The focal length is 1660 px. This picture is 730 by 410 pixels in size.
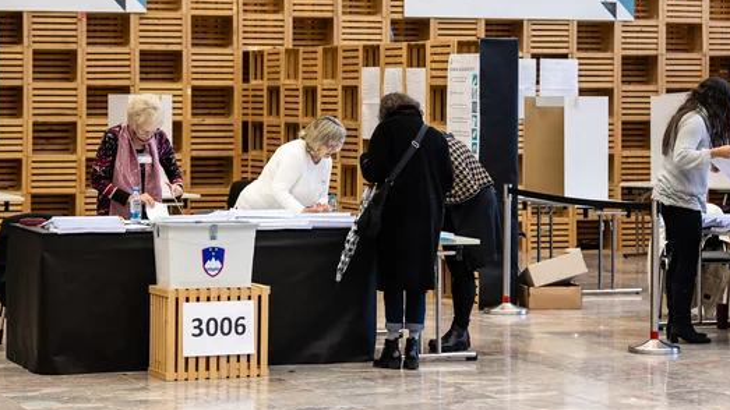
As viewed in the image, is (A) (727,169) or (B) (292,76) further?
(B) (292,76)

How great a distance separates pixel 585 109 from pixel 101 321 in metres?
5.07

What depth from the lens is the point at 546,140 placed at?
11964mm

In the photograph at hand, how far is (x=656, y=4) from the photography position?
15.8 m

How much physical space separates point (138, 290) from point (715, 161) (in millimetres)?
3071

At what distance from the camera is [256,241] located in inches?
314

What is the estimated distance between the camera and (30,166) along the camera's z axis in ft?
44.6

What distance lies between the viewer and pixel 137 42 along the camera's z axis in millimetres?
13875

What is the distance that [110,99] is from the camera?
42.2ft

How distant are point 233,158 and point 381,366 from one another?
6.68 metres

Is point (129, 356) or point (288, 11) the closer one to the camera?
point (129, 356)

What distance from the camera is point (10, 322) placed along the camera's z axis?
26.8ft

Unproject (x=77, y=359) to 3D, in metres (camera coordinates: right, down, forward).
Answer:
(-1.33, 0.71, 7.69)

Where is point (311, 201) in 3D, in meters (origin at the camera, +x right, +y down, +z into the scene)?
(-0.28, -0.02, 8.75)

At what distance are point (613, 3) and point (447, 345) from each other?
6.72m

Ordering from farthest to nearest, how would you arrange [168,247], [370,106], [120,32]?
[120,32] > [370,106] > [168,247]

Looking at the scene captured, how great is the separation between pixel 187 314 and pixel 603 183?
4.97 metres

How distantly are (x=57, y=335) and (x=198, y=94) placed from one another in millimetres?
7073

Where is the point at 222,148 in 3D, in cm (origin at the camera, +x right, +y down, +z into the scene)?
(-124, -49, 1441)

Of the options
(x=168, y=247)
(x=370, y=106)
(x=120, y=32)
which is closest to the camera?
(x=168, y=247)

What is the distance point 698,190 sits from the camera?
8.54m

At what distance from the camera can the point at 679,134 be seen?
27.8 feet
